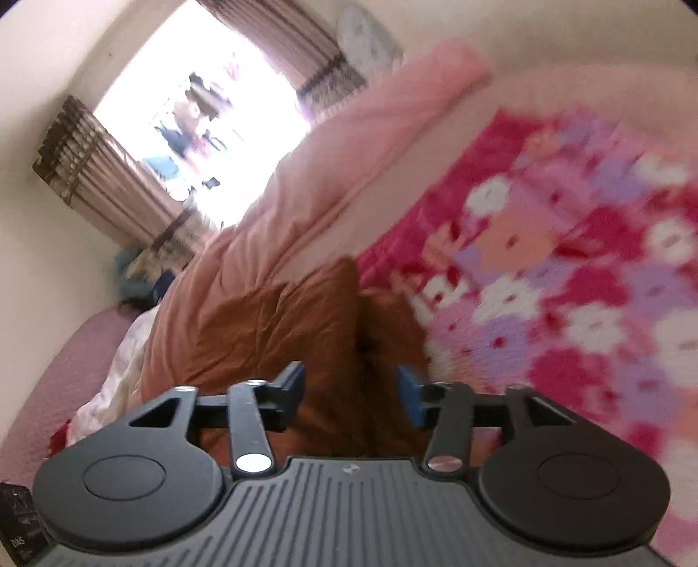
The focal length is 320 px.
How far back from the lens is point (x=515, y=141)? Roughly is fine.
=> 300 millimetres
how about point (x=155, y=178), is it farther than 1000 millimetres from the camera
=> yep
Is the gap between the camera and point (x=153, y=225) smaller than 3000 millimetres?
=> yep
